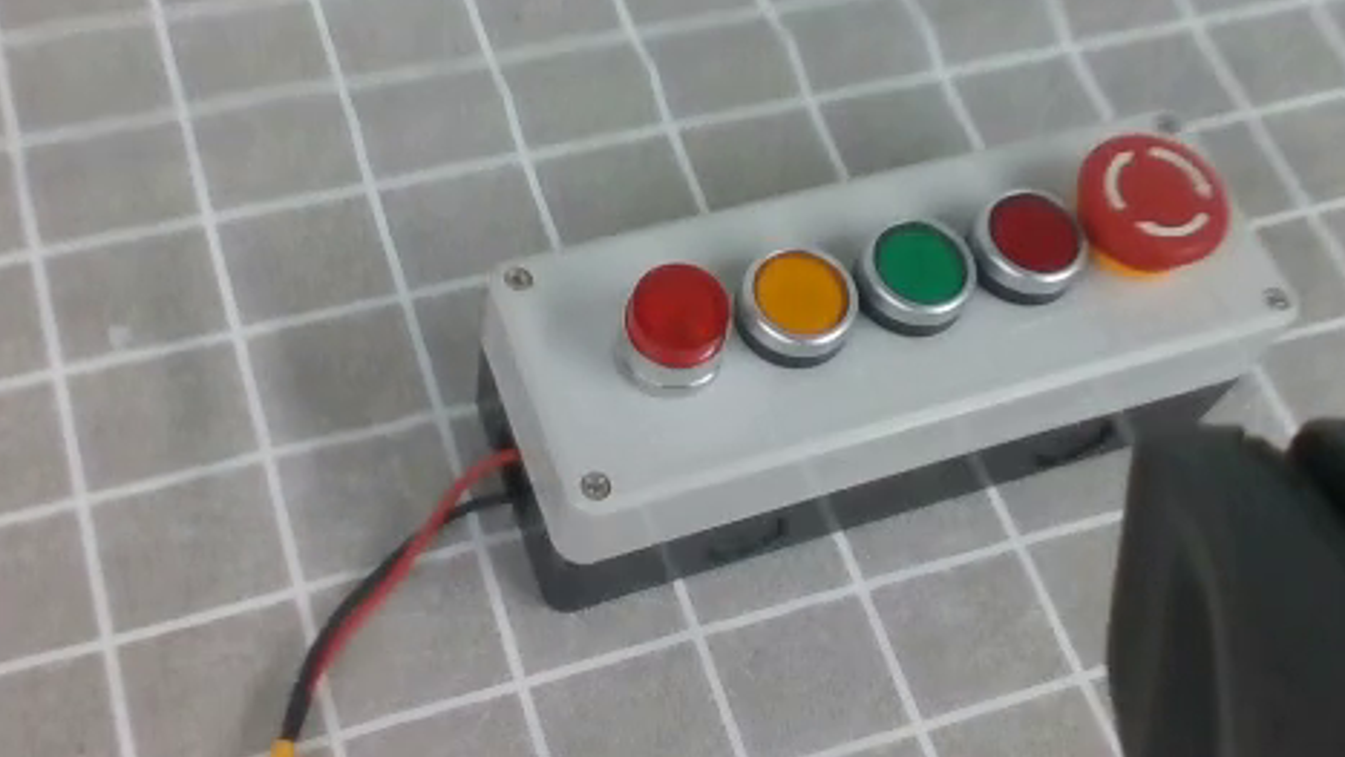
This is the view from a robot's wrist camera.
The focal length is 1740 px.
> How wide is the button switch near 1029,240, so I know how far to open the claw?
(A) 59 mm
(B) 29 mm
B
